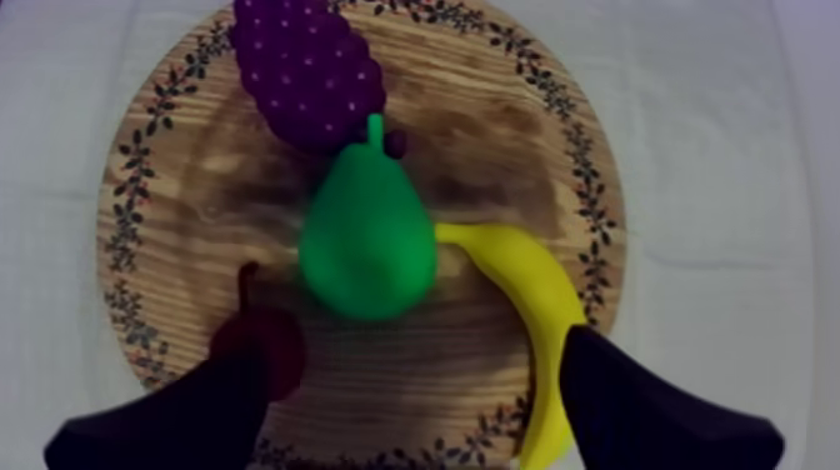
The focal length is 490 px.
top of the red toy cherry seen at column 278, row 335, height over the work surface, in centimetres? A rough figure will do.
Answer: 4
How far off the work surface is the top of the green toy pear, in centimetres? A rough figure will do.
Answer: 5
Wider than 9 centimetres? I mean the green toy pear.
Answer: no
